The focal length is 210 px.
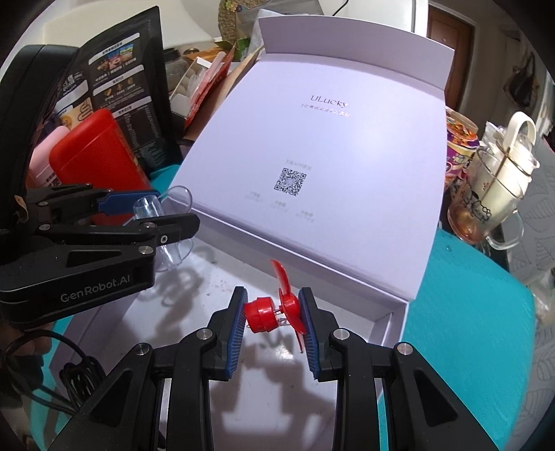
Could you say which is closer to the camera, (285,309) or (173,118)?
(285,309)

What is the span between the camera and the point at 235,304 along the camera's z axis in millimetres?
99

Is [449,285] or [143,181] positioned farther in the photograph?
[143,181]

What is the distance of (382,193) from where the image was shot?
0.131 metres

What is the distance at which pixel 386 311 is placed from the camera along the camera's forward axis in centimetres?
13.4

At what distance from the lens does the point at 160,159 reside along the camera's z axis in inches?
10.87

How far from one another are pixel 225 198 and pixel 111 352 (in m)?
0.194

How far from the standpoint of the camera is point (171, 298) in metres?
0.182

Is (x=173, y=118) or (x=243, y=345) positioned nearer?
(x=243, y=345)

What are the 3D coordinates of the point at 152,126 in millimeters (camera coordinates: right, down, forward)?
(-165, -151, 231)

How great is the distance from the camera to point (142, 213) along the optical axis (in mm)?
137

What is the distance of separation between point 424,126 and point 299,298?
0.173m

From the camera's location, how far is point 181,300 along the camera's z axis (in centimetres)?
18.1

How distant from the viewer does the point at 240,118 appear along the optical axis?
0.178 meters

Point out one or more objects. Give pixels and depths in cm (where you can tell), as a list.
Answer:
- small red propeller [274, 313]: 10.5 cm
- glass teapot [496, 194]
- box floor [194, 278]: 19.3 cm

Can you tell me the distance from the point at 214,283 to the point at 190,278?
0.085 ft

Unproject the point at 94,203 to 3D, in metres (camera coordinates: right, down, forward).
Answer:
(-0.131, -0.025, 0.116)

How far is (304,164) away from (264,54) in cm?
19.1
